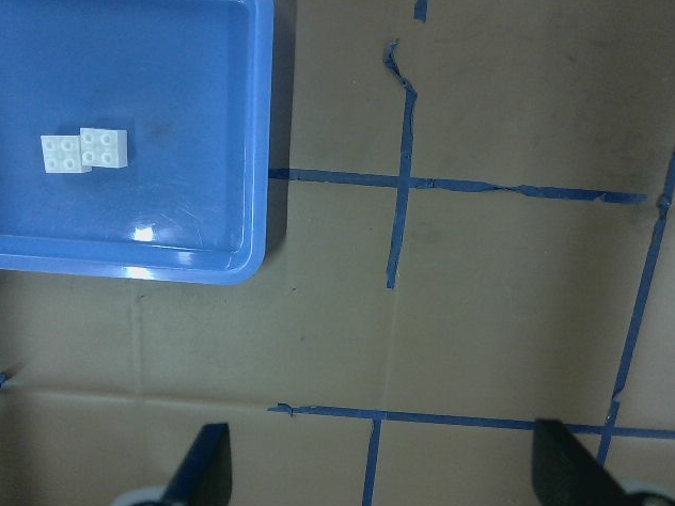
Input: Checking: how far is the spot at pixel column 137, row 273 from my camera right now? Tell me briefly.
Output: 44.5 cm.
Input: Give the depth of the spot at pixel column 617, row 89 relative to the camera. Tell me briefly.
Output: 42.0 cm.
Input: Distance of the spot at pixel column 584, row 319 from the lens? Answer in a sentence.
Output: The spot at pixel column 584, row 319 sits about 47.5 cm away.
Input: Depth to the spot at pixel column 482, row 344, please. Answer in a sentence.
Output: That's 48.5 cm.
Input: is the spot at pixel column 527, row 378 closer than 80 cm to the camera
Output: Yes.
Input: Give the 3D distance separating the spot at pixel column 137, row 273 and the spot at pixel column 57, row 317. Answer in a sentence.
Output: I'd say 11.8 cm.
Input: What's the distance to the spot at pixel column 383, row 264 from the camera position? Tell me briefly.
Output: Roughly 46.7 cm from the viewpoint.
